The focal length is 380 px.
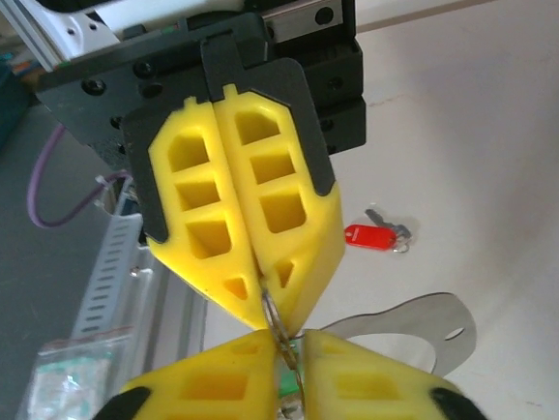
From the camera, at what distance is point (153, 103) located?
0.368 ft

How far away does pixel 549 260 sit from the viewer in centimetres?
28.7

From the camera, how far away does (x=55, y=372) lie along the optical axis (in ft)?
1.044

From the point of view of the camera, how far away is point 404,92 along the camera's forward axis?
0.471 m

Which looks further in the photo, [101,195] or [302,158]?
[101,195]

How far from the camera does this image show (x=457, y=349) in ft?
0.859

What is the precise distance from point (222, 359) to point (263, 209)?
0.037 meters

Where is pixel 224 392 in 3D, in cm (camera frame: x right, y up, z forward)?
(-1.0, -3.5, 7.2)

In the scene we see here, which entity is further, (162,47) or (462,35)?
(462,35)

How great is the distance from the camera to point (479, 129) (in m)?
0.397

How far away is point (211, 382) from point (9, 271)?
1.504 ft

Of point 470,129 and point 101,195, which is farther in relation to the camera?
point 101,195

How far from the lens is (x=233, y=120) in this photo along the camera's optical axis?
0.329 ft

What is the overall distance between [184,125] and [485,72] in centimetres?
47.5

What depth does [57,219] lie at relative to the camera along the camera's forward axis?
46.8cm

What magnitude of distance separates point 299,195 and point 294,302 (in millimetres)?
26

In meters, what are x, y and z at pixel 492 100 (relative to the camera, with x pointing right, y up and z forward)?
(0.241, 0.124, 0.422)
